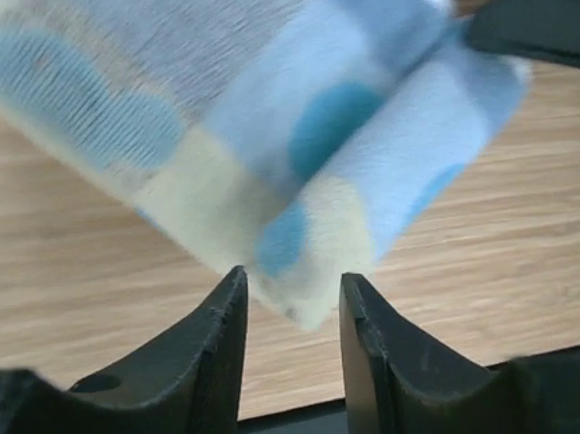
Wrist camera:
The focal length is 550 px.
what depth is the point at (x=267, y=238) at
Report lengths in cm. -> 17.3cm.
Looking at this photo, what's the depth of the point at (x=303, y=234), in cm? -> 17.2cm.
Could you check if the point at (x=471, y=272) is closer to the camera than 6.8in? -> Nope.
